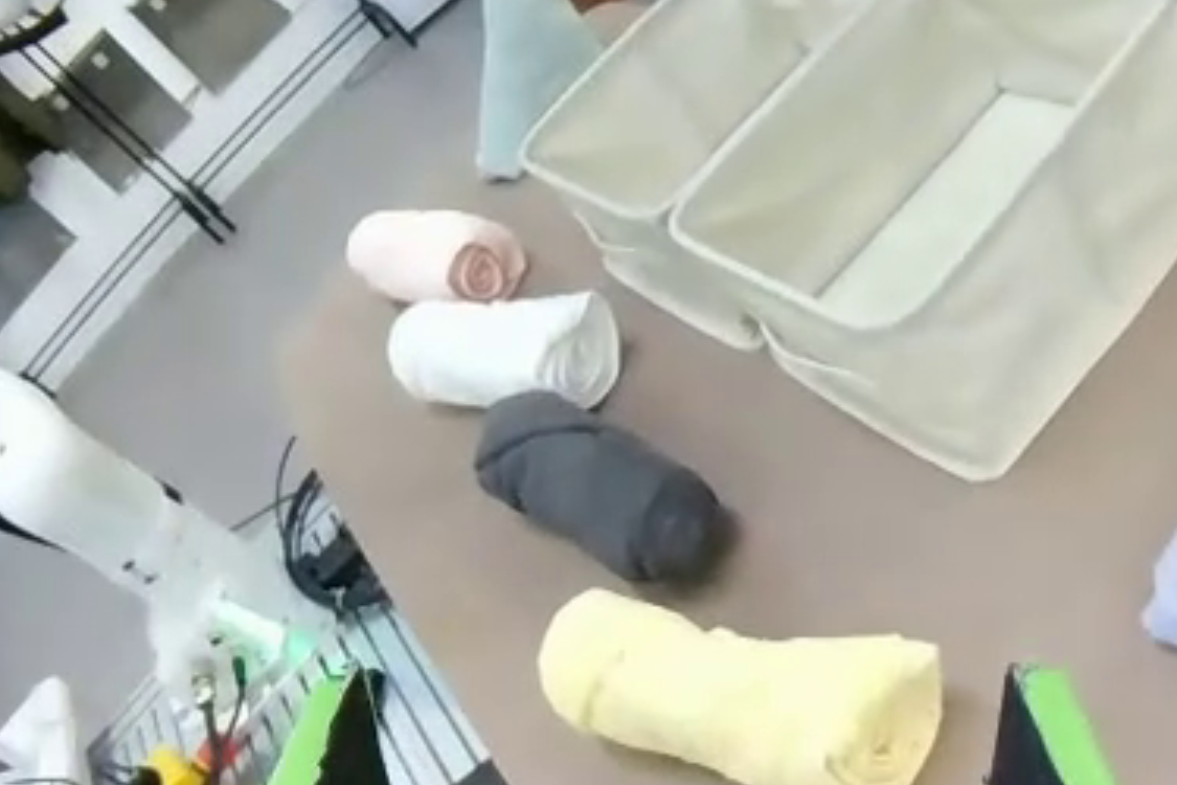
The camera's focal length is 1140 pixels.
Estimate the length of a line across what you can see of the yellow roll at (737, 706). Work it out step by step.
Real size ≈ 7.1 cm
Endpoints: (726, 777), (748, 637)
Size in pixels = √((748 - 726)² + (777 - 637)²) = 142 px
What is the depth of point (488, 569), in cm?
81.5
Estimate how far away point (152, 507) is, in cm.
103.9
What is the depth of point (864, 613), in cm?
61.9
